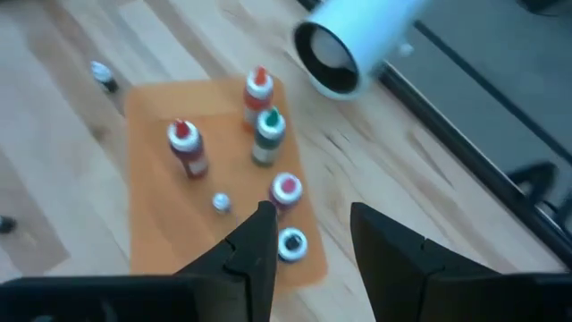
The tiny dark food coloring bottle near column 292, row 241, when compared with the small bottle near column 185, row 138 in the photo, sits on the right.
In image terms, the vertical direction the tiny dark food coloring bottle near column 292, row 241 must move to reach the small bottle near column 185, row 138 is up.
